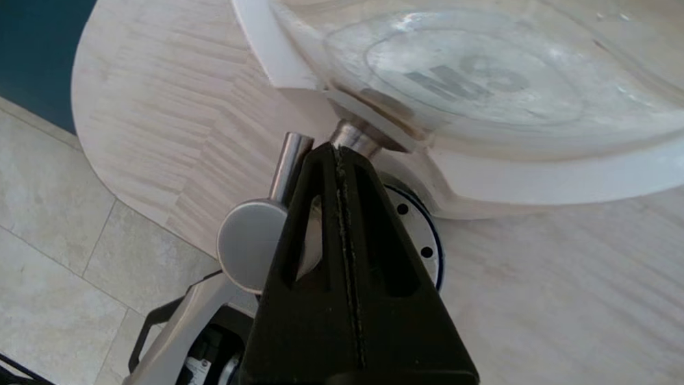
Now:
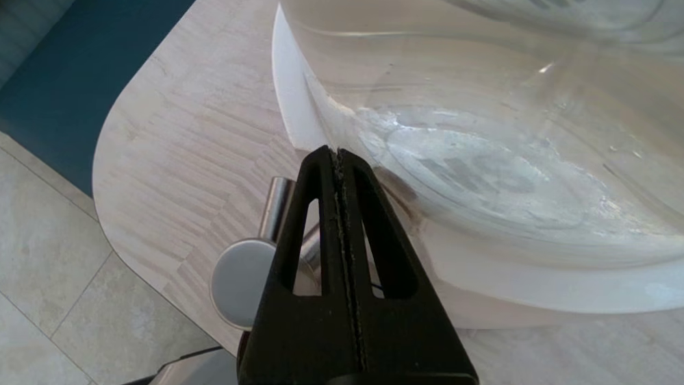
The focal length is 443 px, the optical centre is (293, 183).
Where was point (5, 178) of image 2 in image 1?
[0, 132]
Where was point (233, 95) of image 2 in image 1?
[200, 14]
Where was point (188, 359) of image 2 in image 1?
[211, 279]
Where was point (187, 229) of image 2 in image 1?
[179, 162]
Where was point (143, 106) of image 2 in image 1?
[109, 40]
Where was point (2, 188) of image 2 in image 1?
[0, 143]
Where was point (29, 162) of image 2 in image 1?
[19, 113]
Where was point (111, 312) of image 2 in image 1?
[133, 245]
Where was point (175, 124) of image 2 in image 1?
[146, 55]
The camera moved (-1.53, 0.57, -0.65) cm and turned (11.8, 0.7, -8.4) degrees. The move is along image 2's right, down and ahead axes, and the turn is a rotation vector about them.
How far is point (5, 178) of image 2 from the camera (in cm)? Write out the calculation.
Same point in image 1: (0, 132)
Lens distortion: small
Without the rotation = (0, 132) rotated by (-11.8, -0.7, 8.4) degrees = (0, 181)
Shift in x = 0 - 5 = -5 px, too small to triangulate
Depth ≈ 144.7 cm
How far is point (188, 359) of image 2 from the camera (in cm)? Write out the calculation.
Same point in image 1: (211, 279)
Lens distortion: small
Without the rotation = (211, 279) rotated by (-11.8, -0.7, 8.4) degrees = (179, 366)
Shift in x = 179 - 188 = -9 px, too small to triangulate
Depth ≈ 87.6 cm
